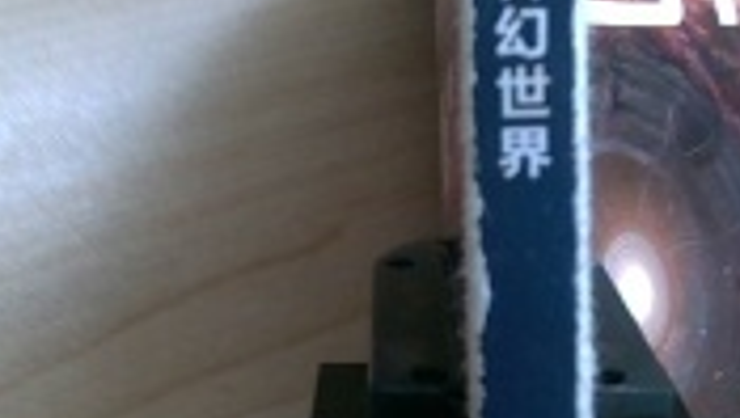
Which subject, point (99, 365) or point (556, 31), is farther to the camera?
point (99, 365)

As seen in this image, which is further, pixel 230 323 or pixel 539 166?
pixel 230 323

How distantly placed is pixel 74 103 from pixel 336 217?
5.2 centimetres

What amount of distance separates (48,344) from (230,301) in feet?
0.104

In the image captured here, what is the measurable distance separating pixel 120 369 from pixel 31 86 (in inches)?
2.05

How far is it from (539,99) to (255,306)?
0.380ft

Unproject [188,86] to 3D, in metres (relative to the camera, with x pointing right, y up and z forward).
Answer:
(-0.034, 0.023, 0.174)

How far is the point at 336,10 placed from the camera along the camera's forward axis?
0.193 metres

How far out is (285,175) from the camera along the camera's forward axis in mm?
176

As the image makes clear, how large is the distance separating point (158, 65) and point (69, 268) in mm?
42

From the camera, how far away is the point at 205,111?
17.4 cm

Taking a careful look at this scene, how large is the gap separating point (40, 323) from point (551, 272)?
4.50 inches

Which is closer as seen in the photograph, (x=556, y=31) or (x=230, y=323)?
(x=556, y=31)

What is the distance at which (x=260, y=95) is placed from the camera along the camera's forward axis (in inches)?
7.07

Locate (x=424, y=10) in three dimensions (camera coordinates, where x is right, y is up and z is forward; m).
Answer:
(0.012, 0.043, 0.202)

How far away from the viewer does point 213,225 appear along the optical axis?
0.168 meters

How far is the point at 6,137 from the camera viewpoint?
158 millimetres

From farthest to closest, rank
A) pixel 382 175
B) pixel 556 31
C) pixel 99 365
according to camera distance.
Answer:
pixel 382 175, pixel 99 365, pixel 556 31

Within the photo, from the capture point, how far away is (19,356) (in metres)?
0.147

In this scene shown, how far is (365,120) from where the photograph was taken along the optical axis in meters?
0.187

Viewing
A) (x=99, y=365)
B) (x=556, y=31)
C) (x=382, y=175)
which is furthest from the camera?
(x=382, y=175)

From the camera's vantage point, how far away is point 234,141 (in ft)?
0.573

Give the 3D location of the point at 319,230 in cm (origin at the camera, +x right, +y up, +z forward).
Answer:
(-1.0, -0.4, 17.6)
